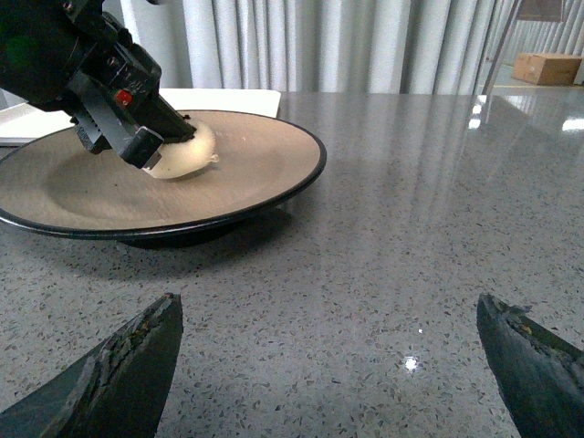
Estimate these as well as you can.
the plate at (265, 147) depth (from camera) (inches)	12.5
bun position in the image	(187, 155)
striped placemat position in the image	not found
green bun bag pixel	not in this picture
